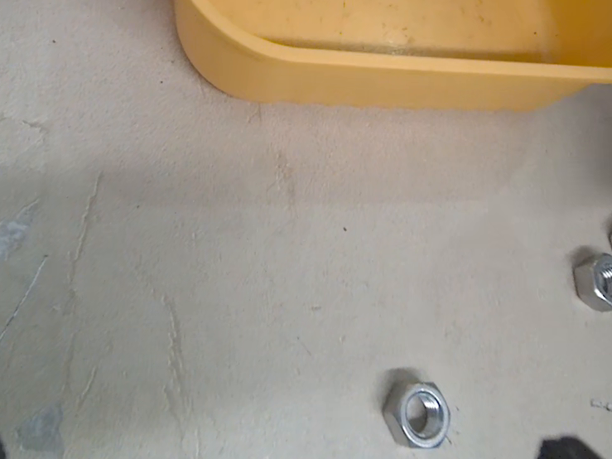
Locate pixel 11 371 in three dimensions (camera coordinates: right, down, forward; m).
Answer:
(-0.109, 0.048, 0.208)

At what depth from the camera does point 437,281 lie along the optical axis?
0.890 feet

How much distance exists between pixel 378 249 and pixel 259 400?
3.23 inches

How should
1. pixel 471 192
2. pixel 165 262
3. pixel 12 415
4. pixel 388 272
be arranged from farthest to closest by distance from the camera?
1. pixel 471 192
2. pixel 388 272
3. pixel 165 262
4. pixel 12 415

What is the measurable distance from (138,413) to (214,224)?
0.075m

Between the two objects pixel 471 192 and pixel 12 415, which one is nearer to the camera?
pixel 12 415

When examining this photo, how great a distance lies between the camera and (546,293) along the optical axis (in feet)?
0.948

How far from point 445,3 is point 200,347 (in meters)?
0.218

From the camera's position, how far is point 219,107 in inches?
10.04

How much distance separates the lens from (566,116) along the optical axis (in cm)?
32.0

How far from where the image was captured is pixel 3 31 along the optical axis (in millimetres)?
231

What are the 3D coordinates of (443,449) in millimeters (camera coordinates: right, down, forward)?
(58, 86, 255)

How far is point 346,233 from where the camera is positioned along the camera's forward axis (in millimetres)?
262

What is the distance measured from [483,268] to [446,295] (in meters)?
0.025

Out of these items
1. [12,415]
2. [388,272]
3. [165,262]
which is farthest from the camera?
[388,272]

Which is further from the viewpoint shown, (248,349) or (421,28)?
(421,28)

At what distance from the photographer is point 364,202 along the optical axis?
0.268 m

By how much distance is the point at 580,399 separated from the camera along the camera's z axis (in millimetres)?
282

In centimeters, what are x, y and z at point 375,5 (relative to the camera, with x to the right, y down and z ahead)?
(3.7, -11.4, 29.0)

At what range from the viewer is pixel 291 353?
0.242 meters

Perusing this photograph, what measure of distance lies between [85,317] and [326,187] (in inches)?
4.59

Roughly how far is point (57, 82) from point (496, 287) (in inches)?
8.80
